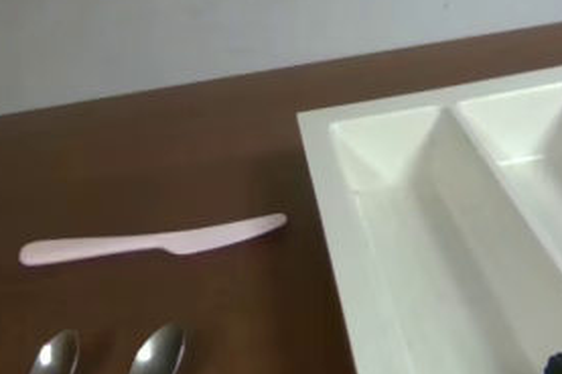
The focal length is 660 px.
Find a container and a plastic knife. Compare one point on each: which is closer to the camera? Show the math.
Container: pixel (433, 299), depth ≈ 33.6 cm
Plastic knife: pixel (155, 240), depth ≈ 41.9 cm
Compare the depths: 33.6 < 41.9
Answer: container
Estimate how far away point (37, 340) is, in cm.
36.2
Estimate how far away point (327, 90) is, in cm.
56.3
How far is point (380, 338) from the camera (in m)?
0.263
